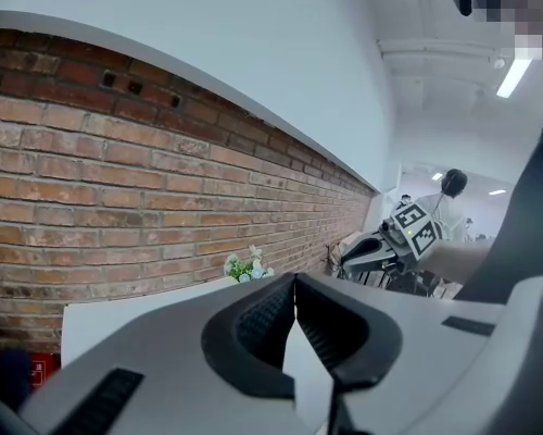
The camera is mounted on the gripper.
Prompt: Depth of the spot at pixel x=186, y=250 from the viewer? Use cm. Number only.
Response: 56.6

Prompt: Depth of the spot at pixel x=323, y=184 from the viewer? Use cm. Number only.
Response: 111.9

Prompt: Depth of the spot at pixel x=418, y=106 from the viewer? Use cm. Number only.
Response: 184.4

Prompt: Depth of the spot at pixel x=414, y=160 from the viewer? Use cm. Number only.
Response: 213.7

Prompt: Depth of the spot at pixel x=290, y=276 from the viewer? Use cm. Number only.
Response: 10.6

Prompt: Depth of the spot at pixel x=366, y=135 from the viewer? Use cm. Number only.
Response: 116.4

